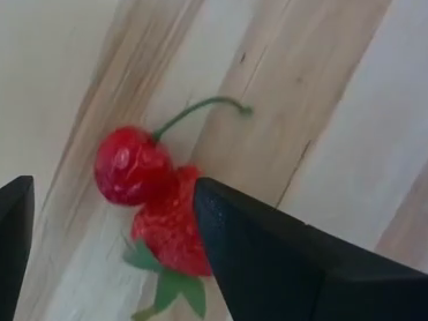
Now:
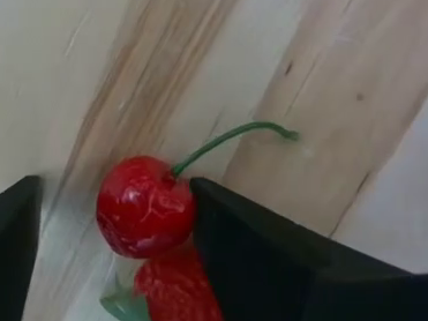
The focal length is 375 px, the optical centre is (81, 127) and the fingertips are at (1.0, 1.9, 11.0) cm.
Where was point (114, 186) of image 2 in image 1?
[107, 147]
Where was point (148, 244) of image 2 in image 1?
[135, 190]
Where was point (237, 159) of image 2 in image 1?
[205, 129]
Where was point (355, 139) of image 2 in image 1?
[297, 114]
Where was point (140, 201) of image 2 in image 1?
[128, 156]
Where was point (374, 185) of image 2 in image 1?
[314, 153]
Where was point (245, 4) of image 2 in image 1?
[207, 7]
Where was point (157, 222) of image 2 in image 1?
[142, 171]
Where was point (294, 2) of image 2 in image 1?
[245, 5]
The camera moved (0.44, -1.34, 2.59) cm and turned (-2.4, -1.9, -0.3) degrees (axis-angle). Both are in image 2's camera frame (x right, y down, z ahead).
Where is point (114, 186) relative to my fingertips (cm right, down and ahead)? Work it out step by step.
Same point in image 1: (107, 147)
Lens distortion: small
Corrected for the turn = (107, 147) rotated by (2.4, 1.9, 0.3) degrees = (119, 131)
Disparity in y = 131 - 186 = -55 px
Pixels from centre = 131 - 127 = 4 px
Depth = (focal length * move down - pixels from centre * move ahead) / disparity = (375 * (-1.34) - 4 * 2.59) / (-55) = (-502.5 - 10.36) / (-55) = -512.86 / (-55) = 9.3 cm
Right of the camera = (x - centre x) * depth / focal length = (114 - 81) * 9.3 / 375 = 0.8 cm
Down from the camera = (y - centre y) * depth / focal length = (186 - 127) * 9.3 / 375 = 1.5 cm
From the fingertips = (right, down, depth) - fingertips = (0.8, 1.5, 9.3) - (1.0, 1.9, 11.0) = (-0.2, -0.4, -1.7) cm
Between the fingers? yes
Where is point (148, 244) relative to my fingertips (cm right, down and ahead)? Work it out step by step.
Same point in image 1: (135, 190)
Lens distortion: small
Corrected for the turn = (135, 190) rotated by (2.4, 1.9, 0.3) degrees = (147, 175)
Disparity in y = 175 - 244 = -69 px
Pixels from centre = 175 - 127 = 48 px
Depth = (focal length * move down - pixels from centre * move ahead) / disparity = (375 * (-1.34) - 48 * 2.59) / (-69) = (-502.5 - 124.32) / (-69) = -626.82 / (-69) = 9.1 cm
Right of the camera = (x - centre x) * depth / focal length = (148 - 81) * 9.1 / 375 = 1.6 cm
Down from the camera = (y - centre y) * depth / focal length = (244 - 127) * 9.1 / 375 = 2.8 cm
From the fingertips = (right, down, depth) - fingertips = (1.6, 2.8, 9.1) - (1.0, 1.9, 11.0) = (0.6, 0.9, -1.9) cm
Between the fingers? yes
